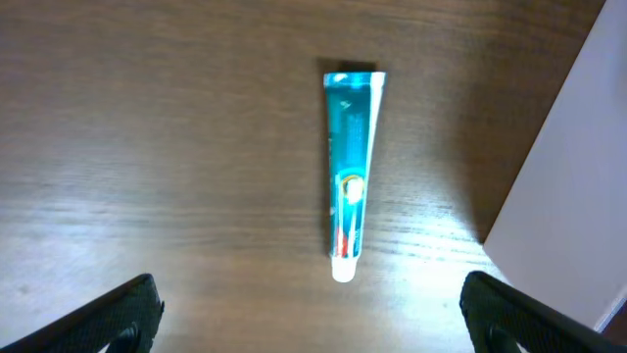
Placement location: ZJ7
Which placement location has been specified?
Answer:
The specified placement location is ZJ7.
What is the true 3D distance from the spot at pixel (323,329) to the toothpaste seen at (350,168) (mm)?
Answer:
about 167mm
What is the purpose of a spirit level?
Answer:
A spirit level is used to check whether a surface is exactly horizontal or vertical.
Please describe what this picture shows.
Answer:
The picture shows a small, shiny blue tube with a white cap lying on a brown wooden surface, with a pale flat-sided object to the right and dark gripper tips at the lower edge.
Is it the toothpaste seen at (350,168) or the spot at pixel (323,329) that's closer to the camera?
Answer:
the toothpaste seen at (350,168)
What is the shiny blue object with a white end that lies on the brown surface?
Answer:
It appears to be a small tube, similar to a tube of toothpaste or glue.
